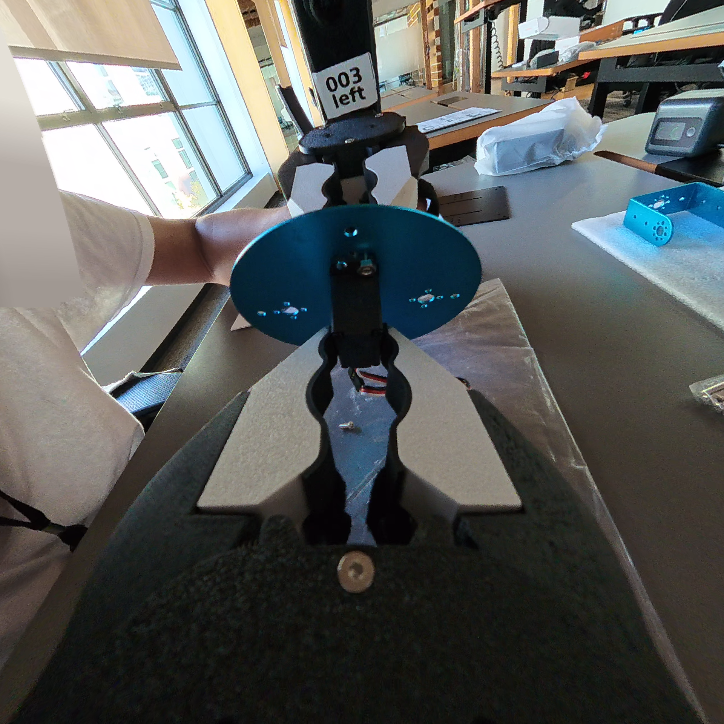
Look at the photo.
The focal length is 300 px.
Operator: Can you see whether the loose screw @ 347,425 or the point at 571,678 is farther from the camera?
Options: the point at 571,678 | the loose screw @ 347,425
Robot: the loose screw @ 347,425
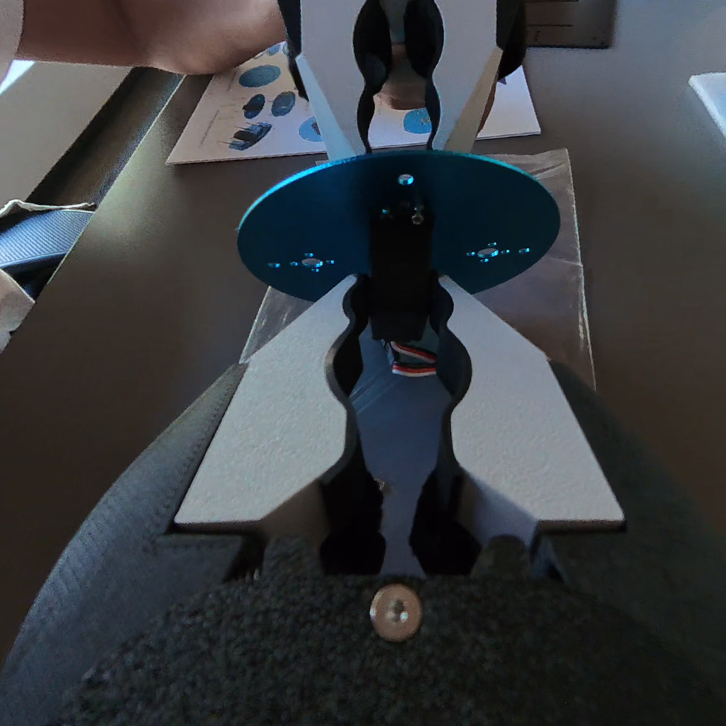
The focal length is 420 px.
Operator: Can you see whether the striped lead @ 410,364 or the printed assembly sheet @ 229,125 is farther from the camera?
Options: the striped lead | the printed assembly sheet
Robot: the printed assembly sheet
